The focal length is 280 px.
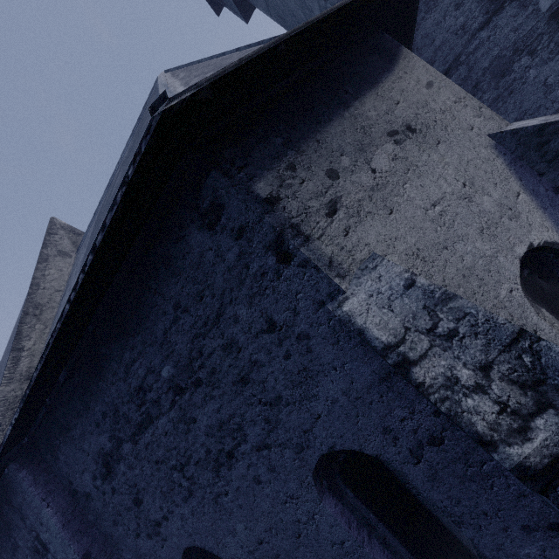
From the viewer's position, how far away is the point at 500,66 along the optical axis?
522 cm

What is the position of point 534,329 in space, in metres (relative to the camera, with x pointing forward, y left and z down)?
(2.69, -2.46, 0.48)

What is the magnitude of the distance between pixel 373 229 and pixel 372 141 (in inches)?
45.6

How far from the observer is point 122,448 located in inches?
162

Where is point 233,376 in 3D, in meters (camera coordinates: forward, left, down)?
(3.20, 0.52, 1.11)

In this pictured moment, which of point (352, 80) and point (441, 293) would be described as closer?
point (441, 293)

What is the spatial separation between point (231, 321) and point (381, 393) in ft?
5.49

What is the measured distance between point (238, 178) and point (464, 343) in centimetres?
240

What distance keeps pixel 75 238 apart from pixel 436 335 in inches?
442

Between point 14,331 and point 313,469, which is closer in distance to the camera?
point 313,469

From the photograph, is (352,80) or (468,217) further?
(352,80)

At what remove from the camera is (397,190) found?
304cm

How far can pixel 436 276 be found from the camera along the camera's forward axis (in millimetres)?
2754

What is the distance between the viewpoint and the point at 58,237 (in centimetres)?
912

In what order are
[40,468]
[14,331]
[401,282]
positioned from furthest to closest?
[14,331], [40,468], [401,282]

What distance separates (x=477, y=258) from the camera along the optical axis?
2875 mm

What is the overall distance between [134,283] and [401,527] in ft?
13.5

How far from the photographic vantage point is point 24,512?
4.77 meters

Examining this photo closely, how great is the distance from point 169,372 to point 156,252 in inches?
59.5

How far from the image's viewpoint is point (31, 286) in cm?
723

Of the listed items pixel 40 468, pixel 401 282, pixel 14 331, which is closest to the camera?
pixel 401 282

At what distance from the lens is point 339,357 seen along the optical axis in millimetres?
2721

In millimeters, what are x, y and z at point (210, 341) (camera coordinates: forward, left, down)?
(3225, 791, 720)
